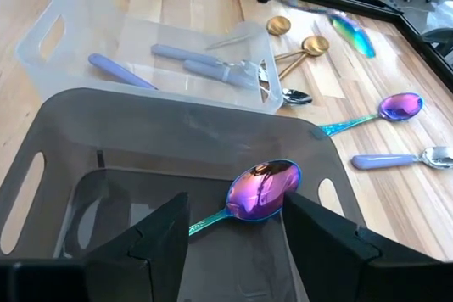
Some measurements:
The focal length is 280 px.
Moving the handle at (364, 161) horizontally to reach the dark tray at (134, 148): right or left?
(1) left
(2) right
1

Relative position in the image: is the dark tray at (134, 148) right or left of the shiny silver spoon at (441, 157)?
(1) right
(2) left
2

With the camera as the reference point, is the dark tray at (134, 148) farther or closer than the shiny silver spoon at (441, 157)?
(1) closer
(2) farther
1

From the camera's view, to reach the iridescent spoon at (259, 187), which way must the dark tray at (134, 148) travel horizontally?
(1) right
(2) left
1

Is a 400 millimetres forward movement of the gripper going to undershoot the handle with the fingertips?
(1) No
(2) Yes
1

